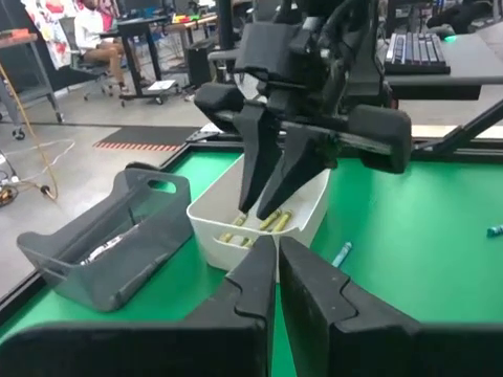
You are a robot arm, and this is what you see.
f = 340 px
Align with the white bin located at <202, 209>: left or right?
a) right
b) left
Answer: b
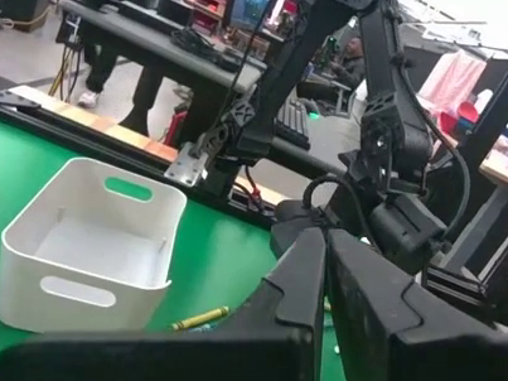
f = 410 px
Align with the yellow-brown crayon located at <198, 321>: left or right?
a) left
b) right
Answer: a
